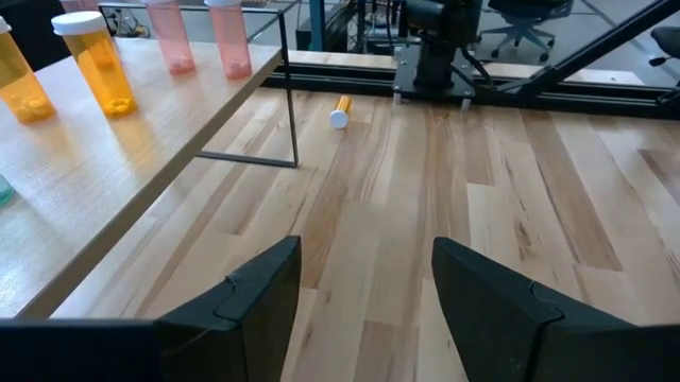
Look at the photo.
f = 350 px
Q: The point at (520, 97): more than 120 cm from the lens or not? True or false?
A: False.
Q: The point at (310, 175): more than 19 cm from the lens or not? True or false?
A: True.
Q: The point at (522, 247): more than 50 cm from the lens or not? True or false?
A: False.
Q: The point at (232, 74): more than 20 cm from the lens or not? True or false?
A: True.
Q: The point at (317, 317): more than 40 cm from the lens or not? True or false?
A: False.
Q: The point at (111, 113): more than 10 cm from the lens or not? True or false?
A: True.
